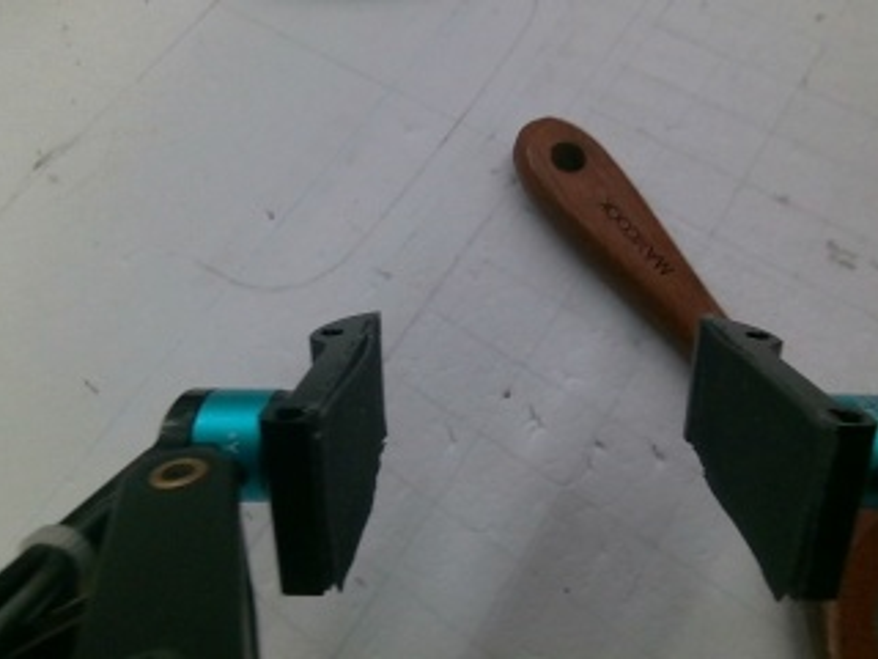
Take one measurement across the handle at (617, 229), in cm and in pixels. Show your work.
True size ≈ 1.9 cm
Endpoints: (593, 254), (644, 203)
Size in pixels = √((644 - 593)² + (254 - 203)²) = 72 px
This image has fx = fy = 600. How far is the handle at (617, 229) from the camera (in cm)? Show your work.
Depth = focal length × true size / size in pixels = 600 × 1.9 / 72 = 15.8 cm
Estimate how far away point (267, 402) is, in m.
0.074
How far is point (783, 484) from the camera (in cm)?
7.5
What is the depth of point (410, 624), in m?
0.129
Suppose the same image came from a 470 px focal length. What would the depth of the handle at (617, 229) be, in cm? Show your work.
Depth = focal length × true size / size in pixels = 470 × 1.9 / 72 = 12.4 cm
